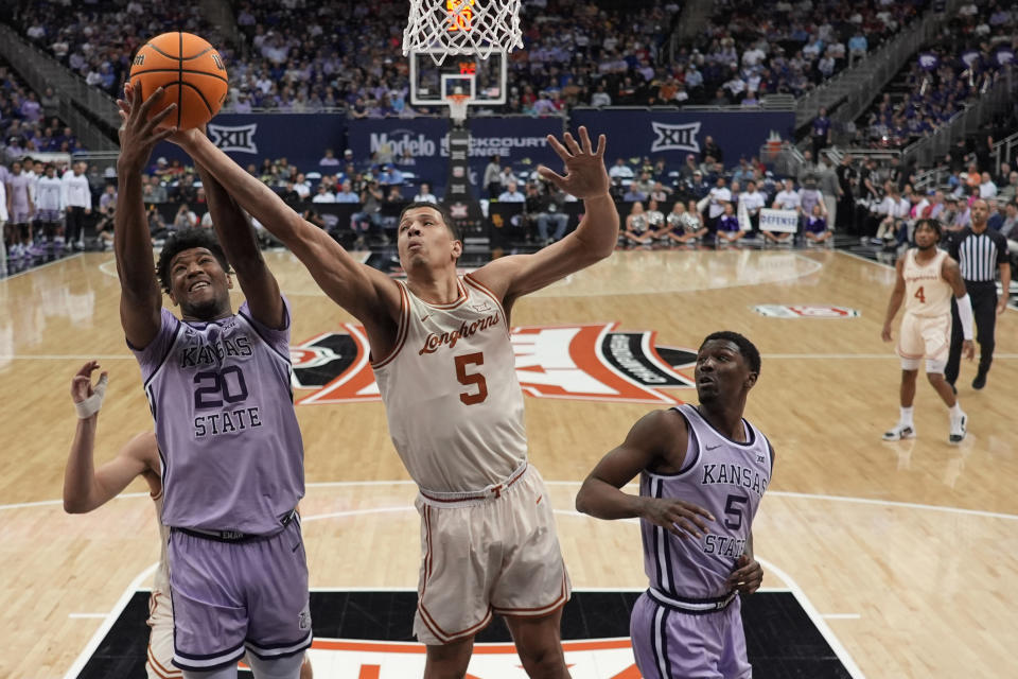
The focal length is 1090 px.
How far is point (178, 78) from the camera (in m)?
3.316
